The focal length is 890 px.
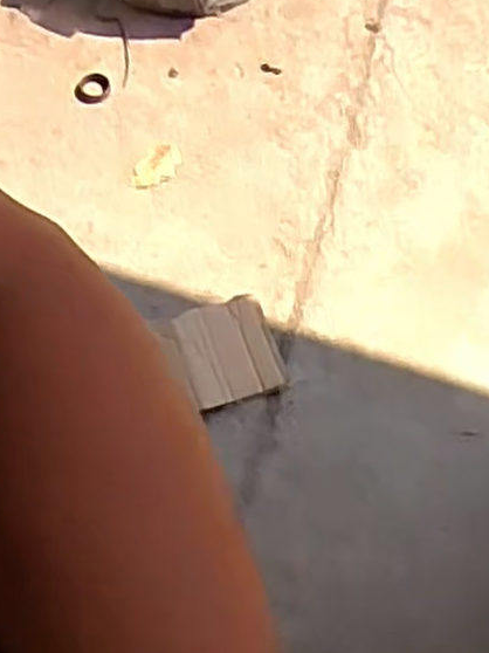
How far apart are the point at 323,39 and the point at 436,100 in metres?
0.158

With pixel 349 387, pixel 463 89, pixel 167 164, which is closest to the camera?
pixel 349 387

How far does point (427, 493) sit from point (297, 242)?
282 millimetres

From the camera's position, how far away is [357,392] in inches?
33.32

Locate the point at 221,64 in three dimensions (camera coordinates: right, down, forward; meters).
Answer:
(-0.027, -0.298, 1.032)

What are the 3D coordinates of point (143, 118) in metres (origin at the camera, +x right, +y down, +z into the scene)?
(-0.110, -0.225, 0.971)

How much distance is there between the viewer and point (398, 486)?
0.820m

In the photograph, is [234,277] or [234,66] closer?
[234,277]

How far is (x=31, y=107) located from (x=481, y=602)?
0.683 m

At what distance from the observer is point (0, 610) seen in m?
0.267

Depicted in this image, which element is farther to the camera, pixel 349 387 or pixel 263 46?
pixel 263 46

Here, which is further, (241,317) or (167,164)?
(167,164)

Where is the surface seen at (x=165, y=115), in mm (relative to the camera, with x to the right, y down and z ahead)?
(-87, -231, 983)

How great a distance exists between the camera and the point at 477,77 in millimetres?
1057

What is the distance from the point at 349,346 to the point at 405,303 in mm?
79

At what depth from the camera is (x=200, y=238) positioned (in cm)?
90.7

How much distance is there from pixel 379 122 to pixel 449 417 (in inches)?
13.99

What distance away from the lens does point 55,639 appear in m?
0.252

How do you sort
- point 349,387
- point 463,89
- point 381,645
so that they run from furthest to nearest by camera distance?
1. point 463,89
2. point 349,387
3. point 381,645

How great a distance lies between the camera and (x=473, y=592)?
78.8 cm

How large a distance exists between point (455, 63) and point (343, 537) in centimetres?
58.2

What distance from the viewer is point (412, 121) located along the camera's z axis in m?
1.014

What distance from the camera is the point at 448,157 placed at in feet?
3.259
